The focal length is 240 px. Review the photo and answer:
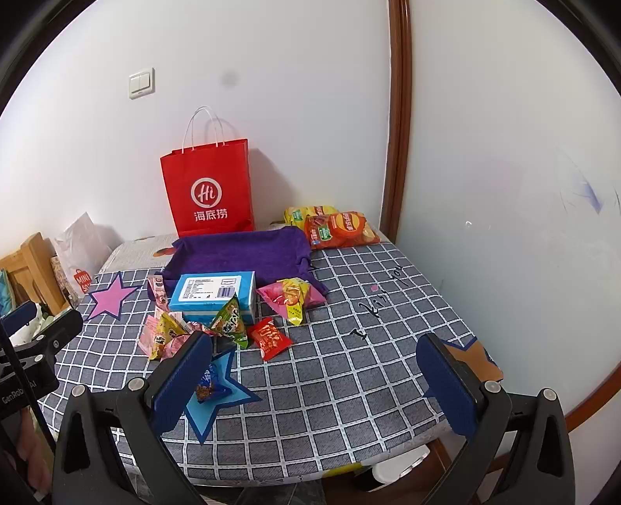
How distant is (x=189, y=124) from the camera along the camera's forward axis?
1.867 ft

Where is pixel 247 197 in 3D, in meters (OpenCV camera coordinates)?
(-0.165, -0.146, 0.609)

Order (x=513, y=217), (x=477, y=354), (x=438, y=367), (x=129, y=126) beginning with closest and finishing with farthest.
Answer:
(x=438, y=367) → (x=477, y=354) → (x=513, y=217) → (x=129, y=126)

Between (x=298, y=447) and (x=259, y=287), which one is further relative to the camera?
(x=259, y=287)

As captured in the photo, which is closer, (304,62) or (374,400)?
(374,400)

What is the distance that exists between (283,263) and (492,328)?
1.763ft

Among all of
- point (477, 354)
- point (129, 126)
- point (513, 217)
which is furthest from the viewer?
point (129, 126)

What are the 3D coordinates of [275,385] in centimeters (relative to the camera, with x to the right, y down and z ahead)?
(-5.2, 19.1, 30.6)

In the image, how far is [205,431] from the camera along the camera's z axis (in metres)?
0.233

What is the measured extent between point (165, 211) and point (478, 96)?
3.091 feet

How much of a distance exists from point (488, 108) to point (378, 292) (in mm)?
496

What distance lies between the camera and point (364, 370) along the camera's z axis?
1.071 ft

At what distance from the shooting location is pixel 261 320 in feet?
1.389

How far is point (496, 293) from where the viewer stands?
0.424 metres

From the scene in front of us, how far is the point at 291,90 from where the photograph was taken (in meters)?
0.590

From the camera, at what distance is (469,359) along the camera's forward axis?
324 mm

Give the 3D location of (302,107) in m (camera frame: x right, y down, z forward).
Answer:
(-0.024, -0.433, 0.624)

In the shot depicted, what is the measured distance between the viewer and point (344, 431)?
248 mm

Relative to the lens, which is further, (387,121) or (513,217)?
(387,121)

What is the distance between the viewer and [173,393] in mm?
67

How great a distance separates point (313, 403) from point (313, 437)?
51mm

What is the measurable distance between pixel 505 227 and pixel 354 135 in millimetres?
526

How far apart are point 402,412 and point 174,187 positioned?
0.686m
